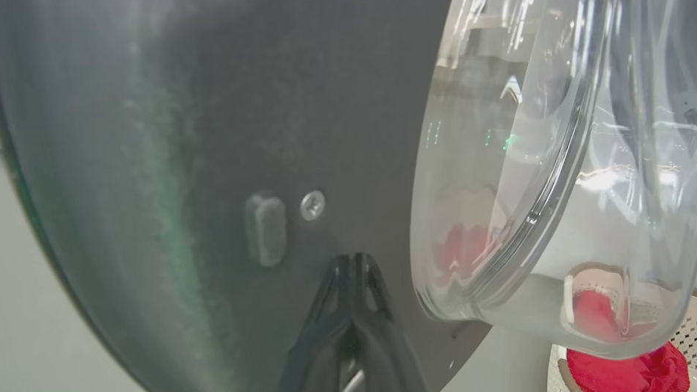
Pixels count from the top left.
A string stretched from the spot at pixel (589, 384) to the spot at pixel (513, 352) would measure 13.8 cm.
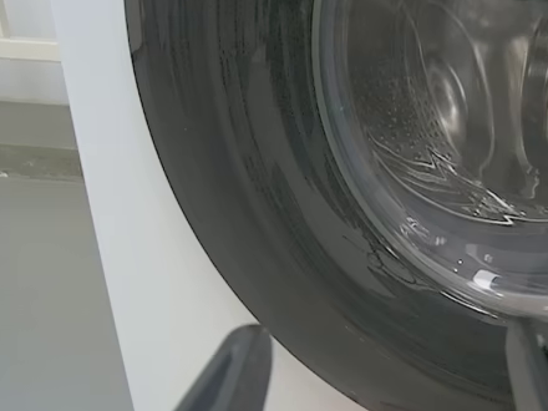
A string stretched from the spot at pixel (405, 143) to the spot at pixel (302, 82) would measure 7.9 cm.
